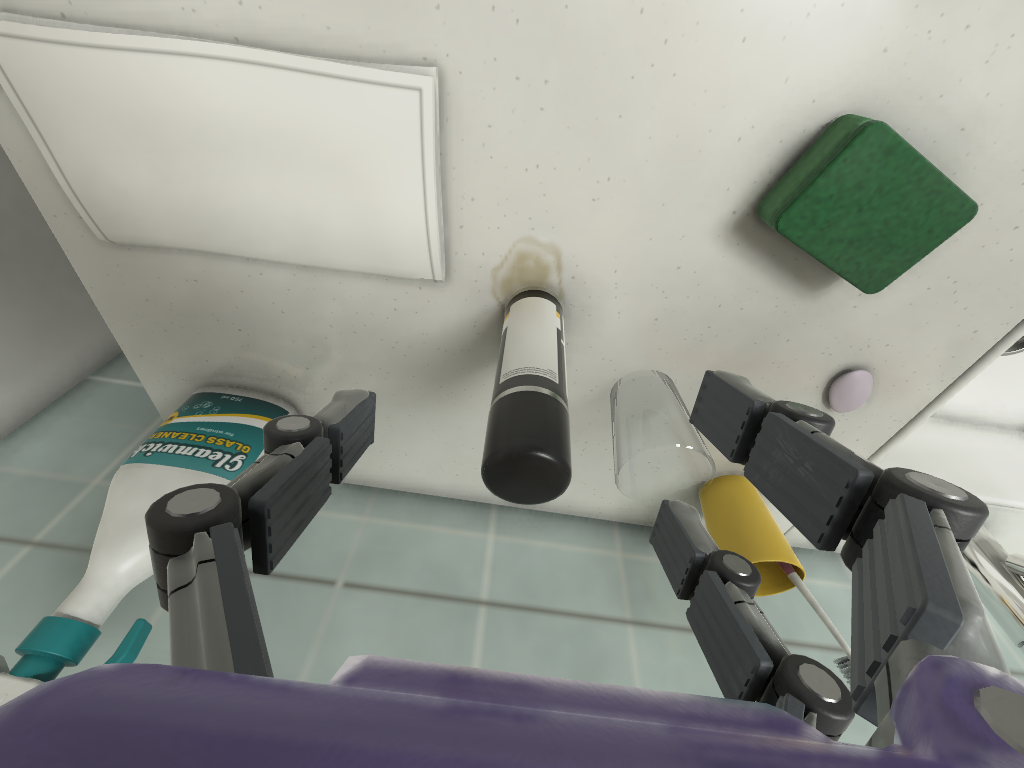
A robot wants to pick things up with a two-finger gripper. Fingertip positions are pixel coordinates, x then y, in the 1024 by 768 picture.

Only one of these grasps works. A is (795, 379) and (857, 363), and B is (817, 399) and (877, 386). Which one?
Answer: B

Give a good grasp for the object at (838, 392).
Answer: [[813, 393], [881, 384]]

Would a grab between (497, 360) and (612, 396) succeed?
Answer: No

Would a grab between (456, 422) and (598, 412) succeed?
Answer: Yes

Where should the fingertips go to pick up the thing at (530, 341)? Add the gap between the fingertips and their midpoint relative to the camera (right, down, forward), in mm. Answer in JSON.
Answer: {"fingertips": [[468, 430], [587, 437]], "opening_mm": 66, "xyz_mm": [8, 27, 224]}

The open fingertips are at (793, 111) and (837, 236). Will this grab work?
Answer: No

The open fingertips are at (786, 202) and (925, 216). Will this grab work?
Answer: No

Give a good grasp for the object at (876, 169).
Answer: [[789, 263], [925, 135]]

